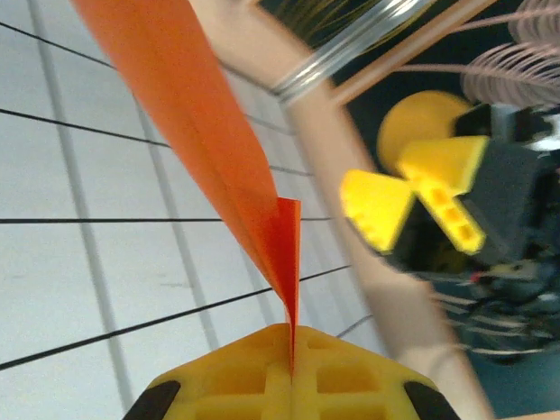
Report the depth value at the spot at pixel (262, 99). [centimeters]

around 73.2 centimeters

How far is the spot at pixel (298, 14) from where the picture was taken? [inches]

around 25.7 inches

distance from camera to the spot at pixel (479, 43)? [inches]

around 25.8 inches

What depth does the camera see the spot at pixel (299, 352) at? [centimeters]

around 7.4 centimeters

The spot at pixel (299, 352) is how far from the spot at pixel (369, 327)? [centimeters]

around 62.9 centimeters

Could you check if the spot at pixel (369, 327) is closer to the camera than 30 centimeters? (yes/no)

no

